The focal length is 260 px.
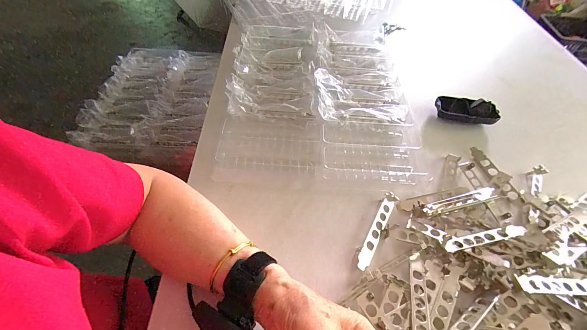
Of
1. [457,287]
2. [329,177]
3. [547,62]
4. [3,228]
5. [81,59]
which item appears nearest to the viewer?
[3,228]

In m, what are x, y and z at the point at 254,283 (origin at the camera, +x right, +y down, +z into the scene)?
(-0.038, 0.117, 0.258)

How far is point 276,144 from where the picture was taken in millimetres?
440

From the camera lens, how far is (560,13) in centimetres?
171.1

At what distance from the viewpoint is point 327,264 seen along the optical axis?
13.52 inches

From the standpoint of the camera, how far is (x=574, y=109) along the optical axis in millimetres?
552

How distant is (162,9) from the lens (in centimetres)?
198.6

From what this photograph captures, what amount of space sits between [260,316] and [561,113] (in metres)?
0.704

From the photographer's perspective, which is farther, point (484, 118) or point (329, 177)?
point (484, 118)

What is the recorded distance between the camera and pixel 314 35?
591 millimetres

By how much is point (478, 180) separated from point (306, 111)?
0.301 metres

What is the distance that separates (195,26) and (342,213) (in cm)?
193.8

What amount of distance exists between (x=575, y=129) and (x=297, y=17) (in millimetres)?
661

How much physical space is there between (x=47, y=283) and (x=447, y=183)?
19.19 inches

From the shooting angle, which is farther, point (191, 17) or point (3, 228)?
point (191, 17)

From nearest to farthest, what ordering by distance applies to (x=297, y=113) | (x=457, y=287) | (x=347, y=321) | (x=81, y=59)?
(x=347, y=321) → (x=457, y=287) → (x=297, y=113) → (x=81, y=59)

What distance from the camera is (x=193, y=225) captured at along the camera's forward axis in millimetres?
292

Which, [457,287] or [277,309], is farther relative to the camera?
[457,287]

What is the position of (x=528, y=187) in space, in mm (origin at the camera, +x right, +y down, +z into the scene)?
(381, 36, 427)

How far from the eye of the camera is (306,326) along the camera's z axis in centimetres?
21.7

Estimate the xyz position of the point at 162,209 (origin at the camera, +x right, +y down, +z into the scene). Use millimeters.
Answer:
(-150, 51, 300)

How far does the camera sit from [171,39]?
195.9cm

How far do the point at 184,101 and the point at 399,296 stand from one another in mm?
692
